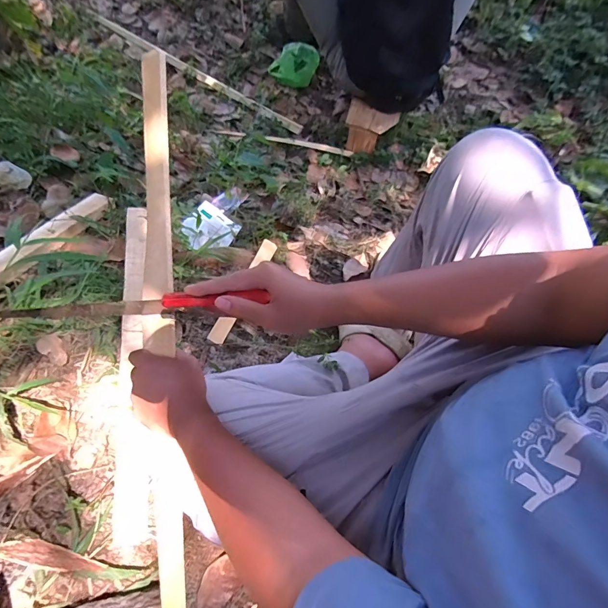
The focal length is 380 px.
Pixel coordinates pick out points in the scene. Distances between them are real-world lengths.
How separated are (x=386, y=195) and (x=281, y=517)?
4.127ft

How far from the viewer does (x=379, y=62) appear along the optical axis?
53.36 inches

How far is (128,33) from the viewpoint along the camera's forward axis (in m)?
1.794

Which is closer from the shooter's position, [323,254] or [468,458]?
[468,458]

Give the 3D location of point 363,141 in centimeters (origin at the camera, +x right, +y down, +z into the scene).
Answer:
(22.6, -62.9, 153.7)

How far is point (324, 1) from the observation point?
4.676 ft

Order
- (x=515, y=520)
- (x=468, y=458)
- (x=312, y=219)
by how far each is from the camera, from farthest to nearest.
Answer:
(x=312, y=219) > (x=468, y=458) > (x=515, y=520)

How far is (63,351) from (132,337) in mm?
114

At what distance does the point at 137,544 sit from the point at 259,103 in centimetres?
167.6

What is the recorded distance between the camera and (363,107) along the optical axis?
1472 millimetres

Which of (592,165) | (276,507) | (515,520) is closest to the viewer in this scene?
(515,520)

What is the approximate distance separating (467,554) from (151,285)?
1.566 ft

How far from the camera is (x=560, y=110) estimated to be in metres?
1.778

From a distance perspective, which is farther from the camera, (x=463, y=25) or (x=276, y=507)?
(x=463, y=25)

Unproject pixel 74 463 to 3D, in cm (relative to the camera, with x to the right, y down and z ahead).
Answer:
(-37.3, 26.0, 57.2)

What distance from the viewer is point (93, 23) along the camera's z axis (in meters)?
1.804

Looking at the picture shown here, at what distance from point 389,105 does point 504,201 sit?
1.163m

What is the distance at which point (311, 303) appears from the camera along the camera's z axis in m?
0.430

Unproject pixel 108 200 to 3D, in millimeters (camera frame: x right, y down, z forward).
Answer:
(-495, -261, 942)

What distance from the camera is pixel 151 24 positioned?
1870 mm

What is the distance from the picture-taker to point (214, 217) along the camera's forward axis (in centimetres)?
110.7

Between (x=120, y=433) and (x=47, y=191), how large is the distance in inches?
29.54

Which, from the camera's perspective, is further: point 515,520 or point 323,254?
point 323,254
